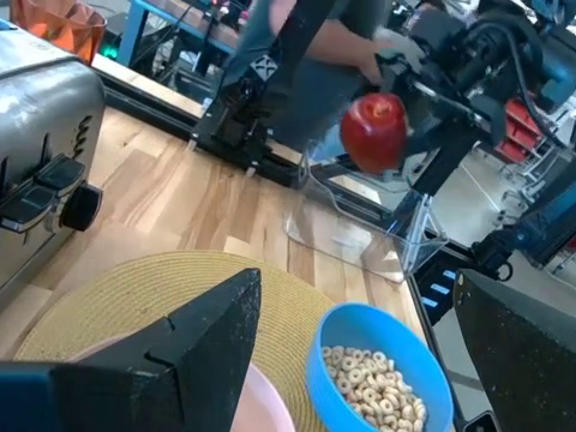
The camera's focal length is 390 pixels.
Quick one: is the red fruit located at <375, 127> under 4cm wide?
No.
